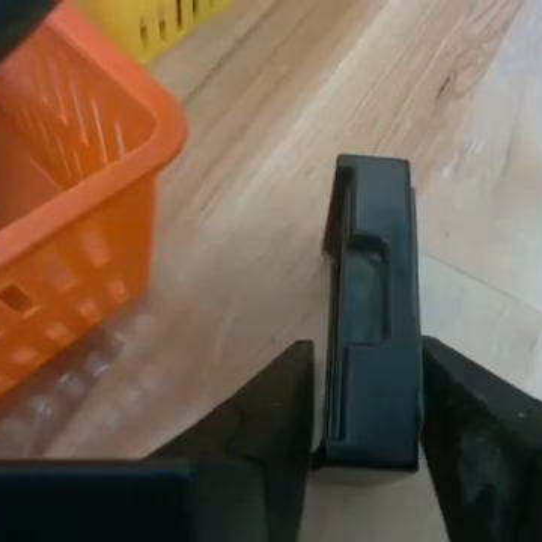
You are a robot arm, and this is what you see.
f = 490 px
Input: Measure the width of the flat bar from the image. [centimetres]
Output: I'd estimate 1.6 centimetres.
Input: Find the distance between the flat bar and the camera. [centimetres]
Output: I'd estimate 8.5 centimetres.
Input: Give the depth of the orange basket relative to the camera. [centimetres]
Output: Maybe 6.9 centimetres.
